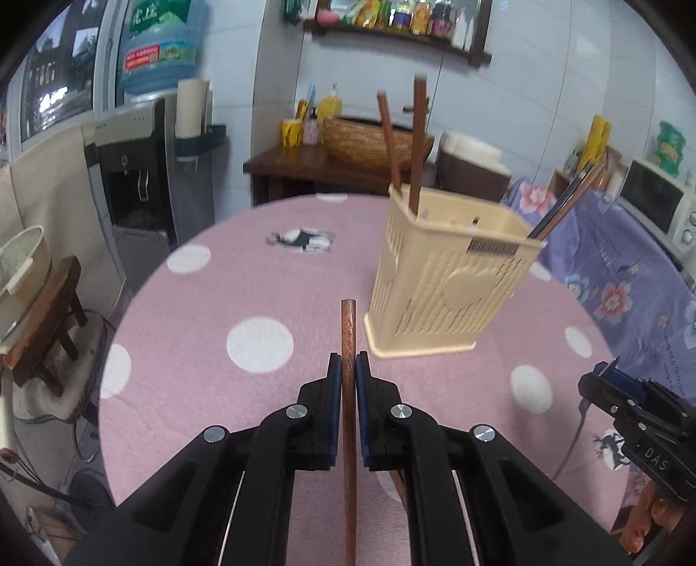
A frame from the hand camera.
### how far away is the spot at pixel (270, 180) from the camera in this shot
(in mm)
approx. 782 mm

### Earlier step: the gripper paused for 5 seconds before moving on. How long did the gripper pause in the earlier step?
The gripper paused for 5 seconds.

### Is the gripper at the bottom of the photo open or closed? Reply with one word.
Closed

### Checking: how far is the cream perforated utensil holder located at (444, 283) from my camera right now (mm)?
approx. 207 mm

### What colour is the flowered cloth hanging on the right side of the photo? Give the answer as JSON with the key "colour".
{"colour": "purple"}

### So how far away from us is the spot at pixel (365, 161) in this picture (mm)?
approx. 741 mm

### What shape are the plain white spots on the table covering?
The plain white spots are round.

